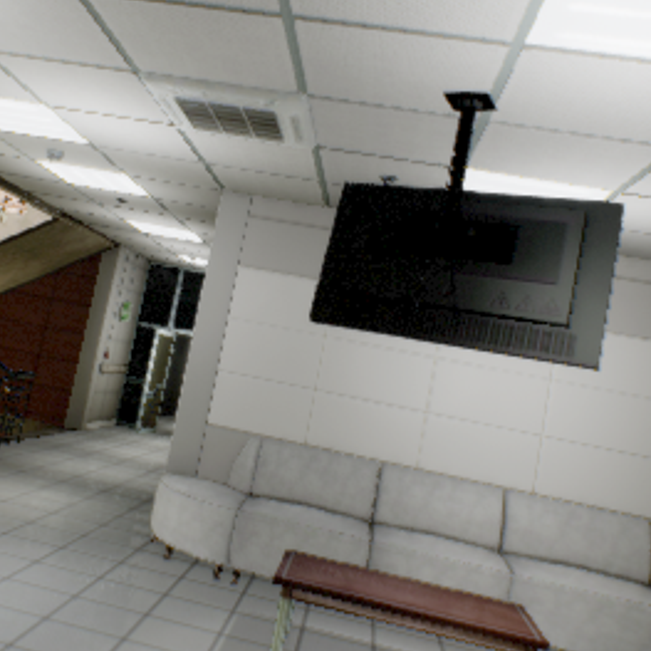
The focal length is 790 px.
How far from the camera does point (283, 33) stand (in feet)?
11.9

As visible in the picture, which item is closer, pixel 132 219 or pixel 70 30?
pixel 70 30

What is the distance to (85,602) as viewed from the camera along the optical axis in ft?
17.1

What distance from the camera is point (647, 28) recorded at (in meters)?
3.07

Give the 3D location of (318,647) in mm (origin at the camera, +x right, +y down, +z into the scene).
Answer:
(-79, 2101, 5430)

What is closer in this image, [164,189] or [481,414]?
[481,414]

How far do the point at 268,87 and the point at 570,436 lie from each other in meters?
4.35

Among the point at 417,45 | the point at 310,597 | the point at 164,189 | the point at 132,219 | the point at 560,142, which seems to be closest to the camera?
the point at 417,45

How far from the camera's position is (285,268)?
24.3 feet

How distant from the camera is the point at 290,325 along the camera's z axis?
7365 mm

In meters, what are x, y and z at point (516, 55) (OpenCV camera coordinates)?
(0.83, -1.20, 3.52)

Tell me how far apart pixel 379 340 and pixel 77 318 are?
7916mm

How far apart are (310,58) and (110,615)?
3652mm

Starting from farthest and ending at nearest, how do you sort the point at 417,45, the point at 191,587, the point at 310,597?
1. the point at 191,587
2. the point at 310,597
3. the point at 417,45

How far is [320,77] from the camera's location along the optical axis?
4119 mm

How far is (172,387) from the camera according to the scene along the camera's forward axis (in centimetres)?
1886

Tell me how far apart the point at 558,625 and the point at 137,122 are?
4827mm

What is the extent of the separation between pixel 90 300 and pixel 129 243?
4.17 feet

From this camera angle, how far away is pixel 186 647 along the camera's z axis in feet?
16.0

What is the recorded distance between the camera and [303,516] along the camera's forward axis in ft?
21.4

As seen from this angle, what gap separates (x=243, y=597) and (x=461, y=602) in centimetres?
174

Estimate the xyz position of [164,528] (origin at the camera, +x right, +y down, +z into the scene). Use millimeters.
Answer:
(-1368, 1666, 6638)

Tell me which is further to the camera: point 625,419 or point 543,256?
point 625,419
